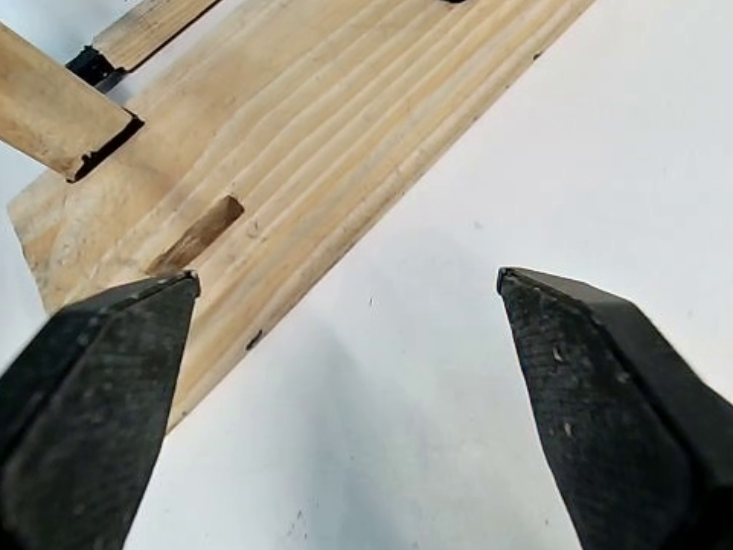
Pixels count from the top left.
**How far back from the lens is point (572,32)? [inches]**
6.7 in.

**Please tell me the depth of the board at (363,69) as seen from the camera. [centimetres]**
16.8 cm.

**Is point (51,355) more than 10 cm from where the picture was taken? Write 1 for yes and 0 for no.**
0

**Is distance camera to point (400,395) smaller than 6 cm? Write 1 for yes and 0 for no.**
0

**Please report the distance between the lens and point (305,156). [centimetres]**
15.5 cm.

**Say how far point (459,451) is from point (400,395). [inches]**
0.8 in.

